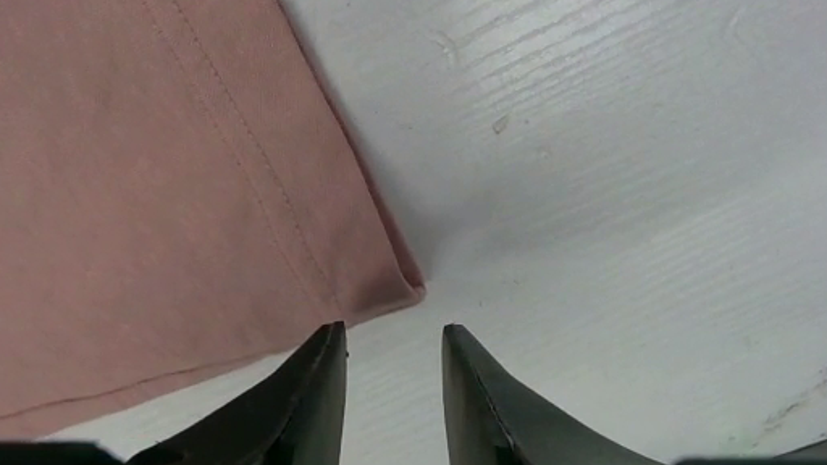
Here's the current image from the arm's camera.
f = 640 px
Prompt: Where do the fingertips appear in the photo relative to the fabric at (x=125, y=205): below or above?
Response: Below.

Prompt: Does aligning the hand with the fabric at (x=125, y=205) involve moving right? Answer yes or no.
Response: No.

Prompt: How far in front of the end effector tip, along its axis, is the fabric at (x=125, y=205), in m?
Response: 0.030

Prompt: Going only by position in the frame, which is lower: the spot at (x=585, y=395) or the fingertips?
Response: The spot at (x=585, y=395).

